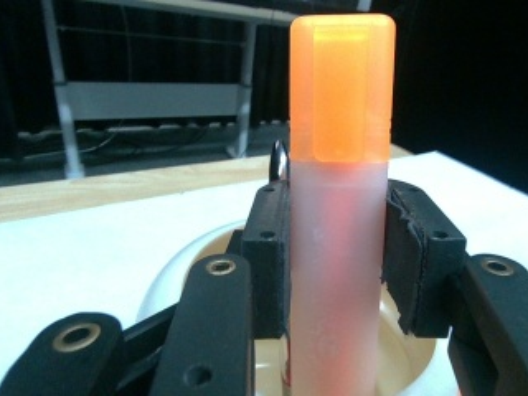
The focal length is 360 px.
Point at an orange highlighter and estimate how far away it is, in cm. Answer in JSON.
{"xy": [340, 76], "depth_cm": 7.4}
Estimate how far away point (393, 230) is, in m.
0.085
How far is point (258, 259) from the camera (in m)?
0.072
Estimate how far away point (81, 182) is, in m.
0.364
